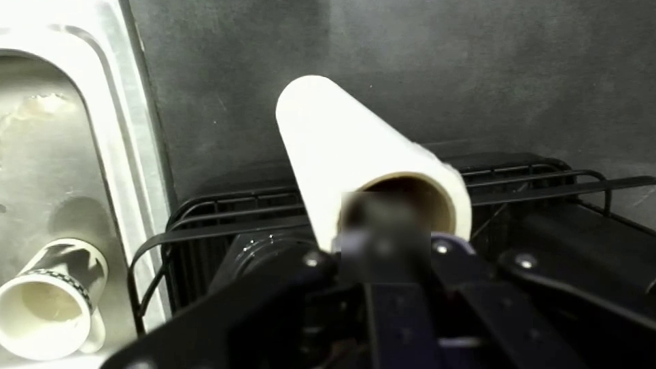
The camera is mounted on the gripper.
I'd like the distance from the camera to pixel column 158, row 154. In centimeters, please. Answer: Approximately 35.3 cm
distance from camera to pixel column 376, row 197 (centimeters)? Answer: Approximately 16.0 cm
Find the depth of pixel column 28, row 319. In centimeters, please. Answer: Approximately 46.8 cm
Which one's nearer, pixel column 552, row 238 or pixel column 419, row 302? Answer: Pixel column 419, row 302
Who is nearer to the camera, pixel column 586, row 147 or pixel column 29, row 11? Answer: Pixel column 29, row 11
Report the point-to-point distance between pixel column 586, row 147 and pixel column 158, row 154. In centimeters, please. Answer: Approximately 33.3 cm
